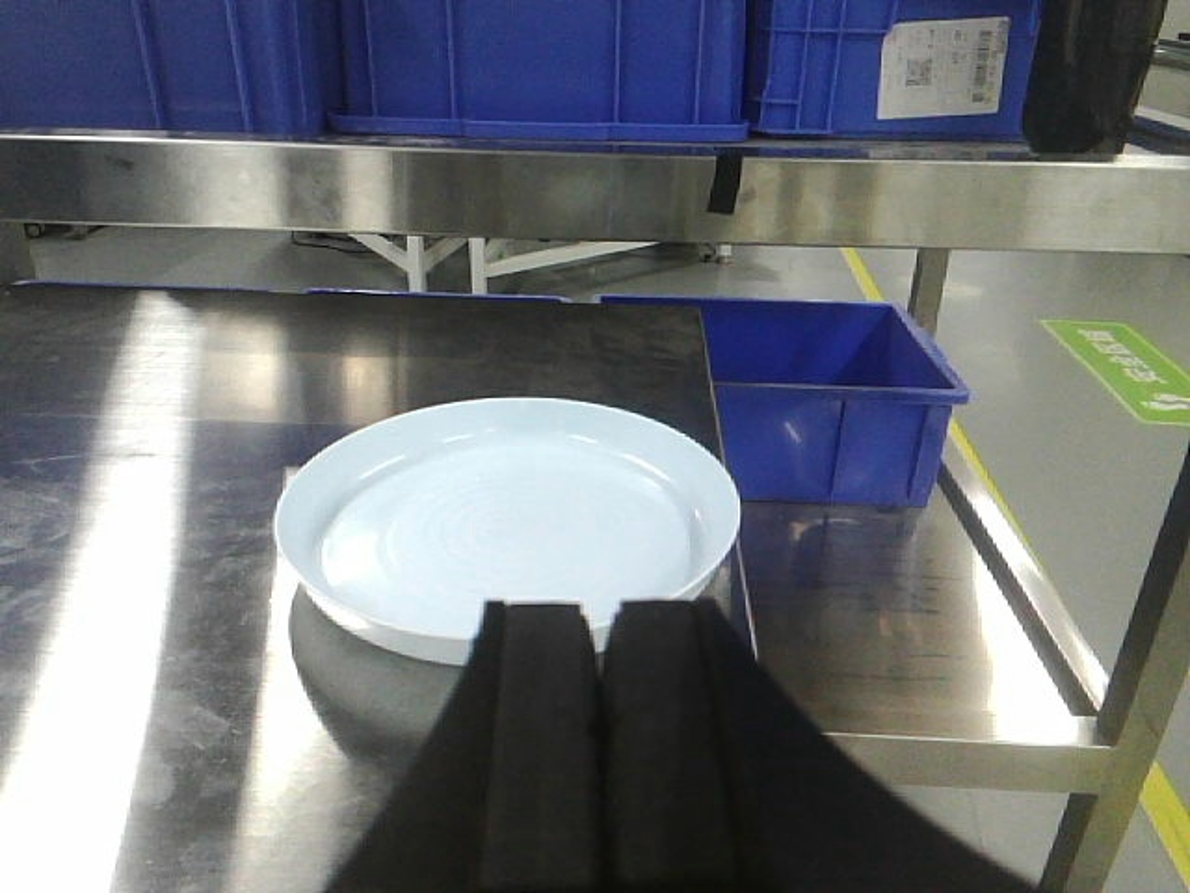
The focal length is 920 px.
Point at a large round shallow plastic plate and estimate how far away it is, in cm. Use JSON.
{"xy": [443, 510], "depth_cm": 39.5}
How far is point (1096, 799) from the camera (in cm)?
78.7
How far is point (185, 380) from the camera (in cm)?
52.2
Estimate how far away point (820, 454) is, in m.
1.140
